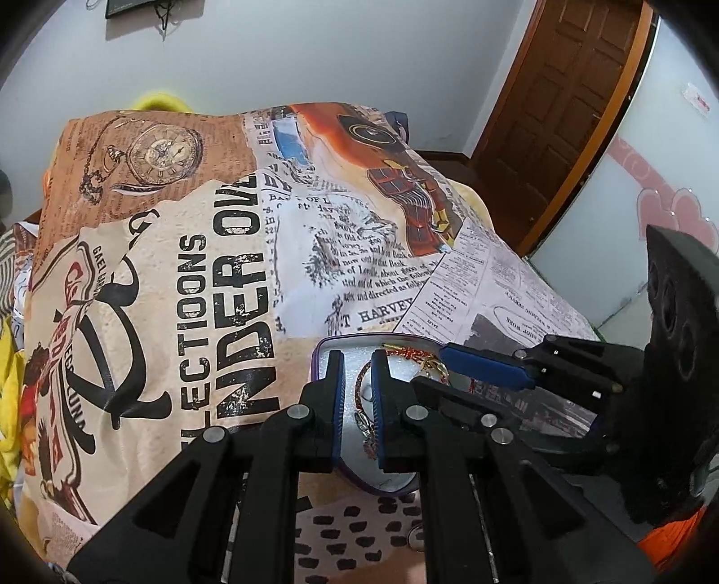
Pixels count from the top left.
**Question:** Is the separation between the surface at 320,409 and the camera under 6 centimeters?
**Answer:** Nope.

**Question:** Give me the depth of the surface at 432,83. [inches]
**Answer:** Maybe 49.1 inches.

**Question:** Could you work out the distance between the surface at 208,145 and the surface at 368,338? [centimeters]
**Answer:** That's roughly 39.5 centimeters.

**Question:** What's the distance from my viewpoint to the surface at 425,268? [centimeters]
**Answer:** Roughly 25.8 centimeters from the viewpoint.

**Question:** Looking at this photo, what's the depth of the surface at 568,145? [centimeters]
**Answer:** About 112.4 centimeters.

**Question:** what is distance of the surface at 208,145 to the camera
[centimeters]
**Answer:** Maybe 34.4 centimeters.

